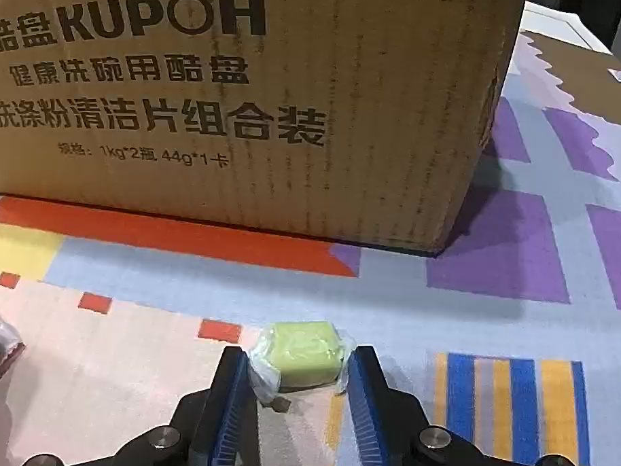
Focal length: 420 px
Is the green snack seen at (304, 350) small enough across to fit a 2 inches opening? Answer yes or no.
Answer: Yes.
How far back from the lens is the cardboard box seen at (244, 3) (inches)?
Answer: 3.4 inches.
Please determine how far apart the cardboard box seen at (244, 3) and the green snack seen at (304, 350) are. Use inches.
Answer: 3.7 inches.
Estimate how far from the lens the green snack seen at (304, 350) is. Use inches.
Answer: 4.6 inches.
